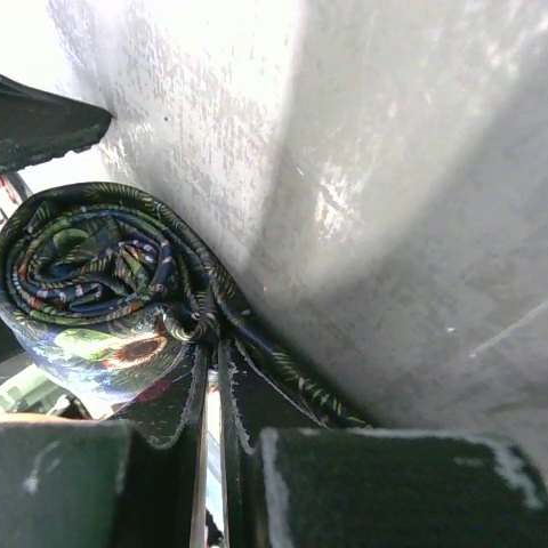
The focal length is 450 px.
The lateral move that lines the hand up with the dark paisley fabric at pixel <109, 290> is three centimetres left.
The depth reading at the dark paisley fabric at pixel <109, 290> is thirteen centimetres.
